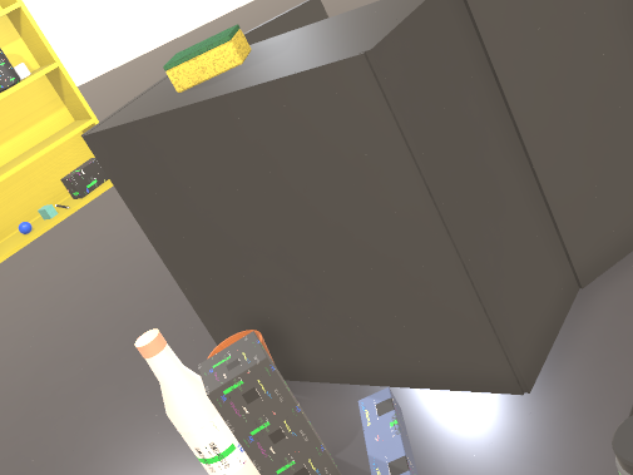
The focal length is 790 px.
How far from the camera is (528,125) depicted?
886 millimetres

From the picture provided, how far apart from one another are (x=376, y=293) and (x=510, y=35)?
1.061ft

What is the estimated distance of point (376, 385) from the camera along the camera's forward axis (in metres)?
1.008

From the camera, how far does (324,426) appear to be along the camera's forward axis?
0.989m

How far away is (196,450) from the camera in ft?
3.005

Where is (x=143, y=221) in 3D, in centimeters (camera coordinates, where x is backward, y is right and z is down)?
(-106.7, -23.3, -2.2)

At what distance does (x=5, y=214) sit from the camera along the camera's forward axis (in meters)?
2.568

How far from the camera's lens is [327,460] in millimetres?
858

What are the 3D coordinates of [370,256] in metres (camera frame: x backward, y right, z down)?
(-0.865, 0.059, 0.021)

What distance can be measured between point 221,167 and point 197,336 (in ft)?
1.744

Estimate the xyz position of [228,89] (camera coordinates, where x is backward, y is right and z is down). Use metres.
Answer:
(-0.844, -0.094, -0.159)

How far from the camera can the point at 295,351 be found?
3.483ft

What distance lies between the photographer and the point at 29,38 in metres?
2.494

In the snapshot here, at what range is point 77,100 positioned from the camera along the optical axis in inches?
99.64
